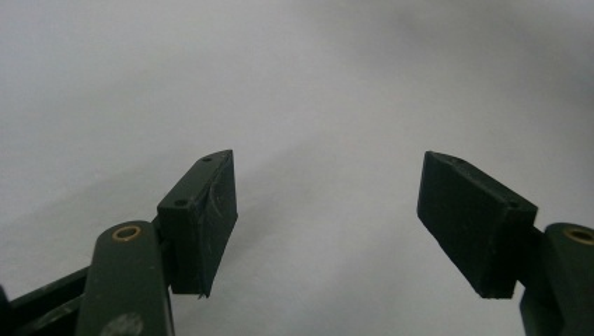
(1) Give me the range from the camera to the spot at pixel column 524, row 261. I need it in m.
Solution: 0.071 metres.
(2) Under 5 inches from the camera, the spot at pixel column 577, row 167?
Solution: No.
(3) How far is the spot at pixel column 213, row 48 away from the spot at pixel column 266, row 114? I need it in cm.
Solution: Just about 5.2 centimetres.
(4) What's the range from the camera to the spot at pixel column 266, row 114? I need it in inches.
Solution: It's 6.7 inches away.
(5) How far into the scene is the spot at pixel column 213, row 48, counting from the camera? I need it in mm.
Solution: The camera is 177 millimetres from the spot at pixel column 213, row 48.
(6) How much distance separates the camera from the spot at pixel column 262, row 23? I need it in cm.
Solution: Approximately 19.8 centimetres.
